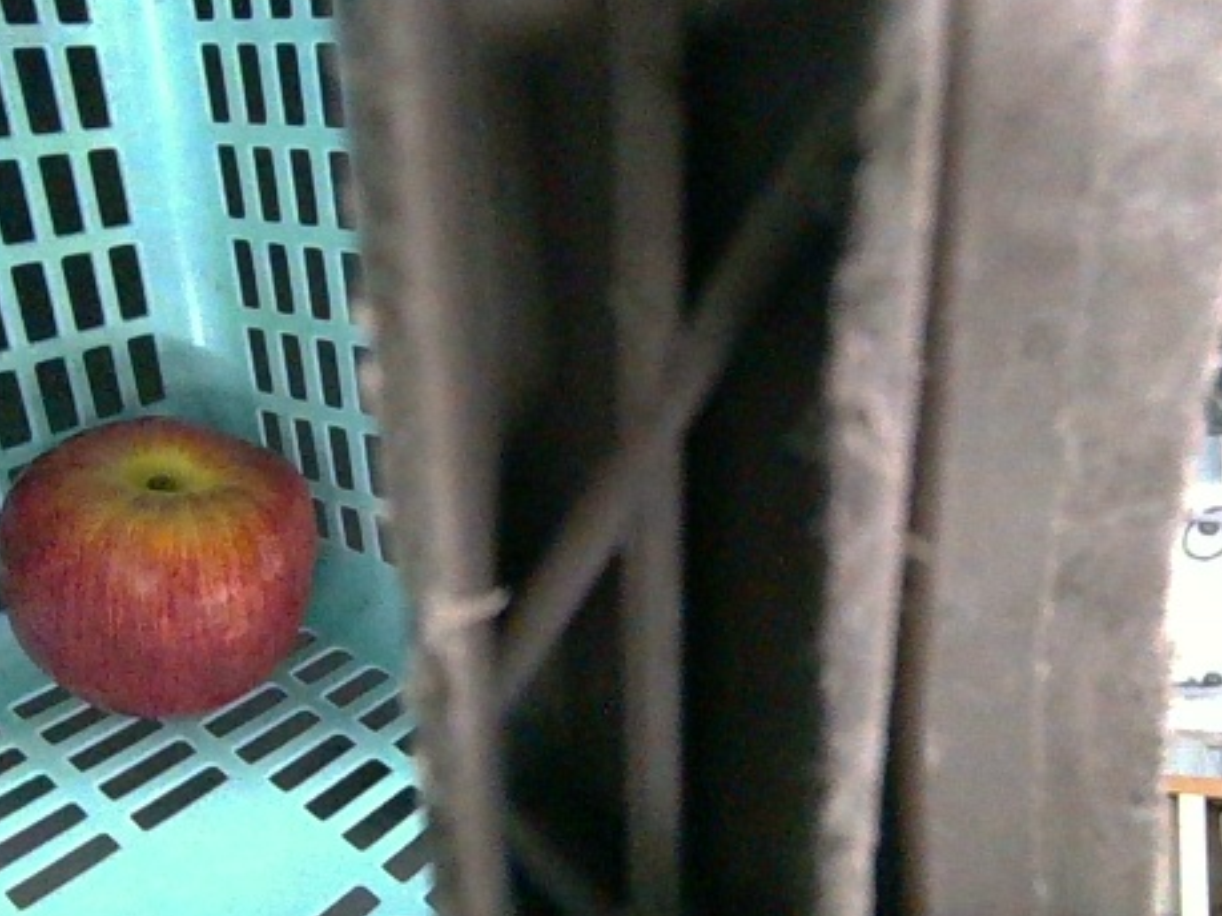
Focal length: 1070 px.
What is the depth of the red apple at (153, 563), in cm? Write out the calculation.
Actual size ≈ 7.4 cm
Edges: (112, 708), (193, 424)
Size in the image = √((193 - 112)² + (708 - 424)²) = 295 px
Distance from the camera = focal length · actual size / size in the image = 1070 · 7.4 / 295 = 26.8 cm
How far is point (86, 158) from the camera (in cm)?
27.8
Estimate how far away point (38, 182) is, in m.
0.271
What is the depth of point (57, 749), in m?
0.275
